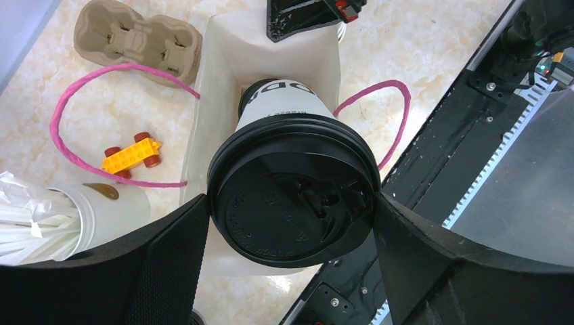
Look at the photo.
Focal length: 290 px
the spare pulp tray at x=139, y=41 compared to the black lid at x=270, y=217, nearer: The black lid.
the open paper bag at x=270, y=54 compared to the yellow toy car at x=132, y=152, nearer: The open paper bag.
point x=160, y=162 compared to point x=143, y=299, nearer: Point x=143, y=299.
